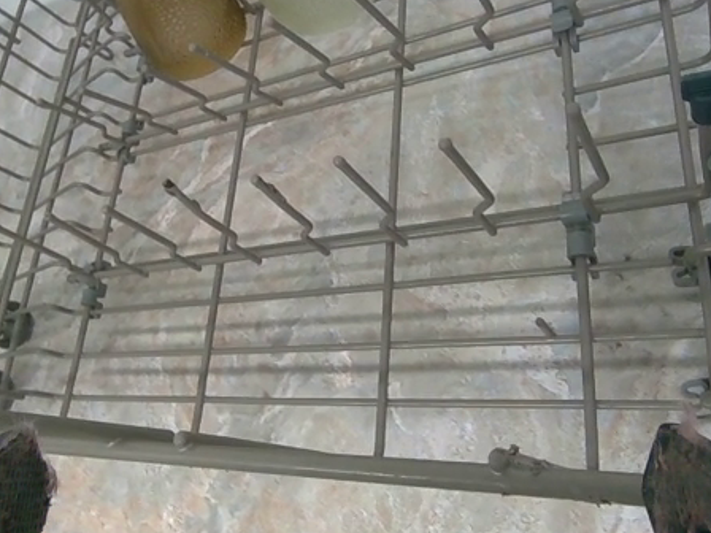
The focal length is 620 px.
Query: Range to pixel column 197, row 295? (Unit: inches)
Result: About 15.9 inches from the camera.
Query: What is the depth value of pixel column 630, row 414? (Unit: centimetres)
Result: Around 26.5 centimetres.
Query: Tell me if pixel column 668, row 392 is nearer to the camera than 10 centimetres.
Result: No
